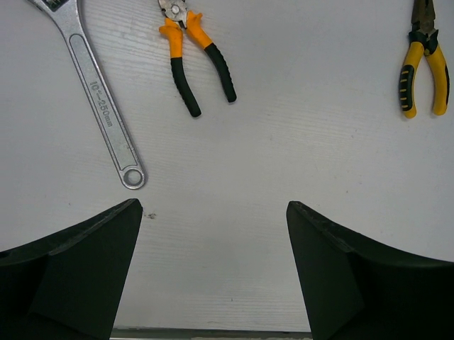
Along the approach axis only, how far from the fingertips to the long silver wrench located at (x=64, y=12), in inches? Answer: 7.6 in.
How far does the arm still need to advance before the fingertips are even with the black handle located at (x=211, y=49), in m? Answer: 0.184 m.
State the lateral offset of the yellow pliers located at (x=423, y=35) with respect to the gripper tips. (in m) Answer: Right 0.227 m.
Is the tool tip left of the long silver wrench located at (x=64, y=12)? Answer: Nope.
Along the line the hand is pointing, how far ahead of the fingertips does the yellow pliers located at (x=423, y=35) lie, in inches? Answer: 9.2 in.
